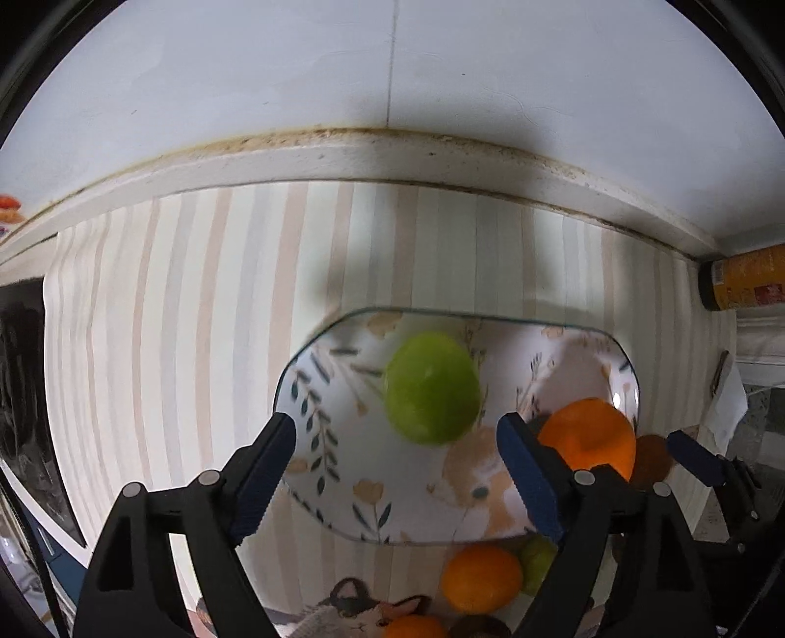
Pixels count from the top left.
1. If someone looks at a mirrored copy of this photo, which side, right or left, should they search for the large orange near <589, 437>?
Left.
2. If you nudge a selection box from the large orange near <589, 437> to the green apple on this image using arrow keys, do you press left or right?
Left.
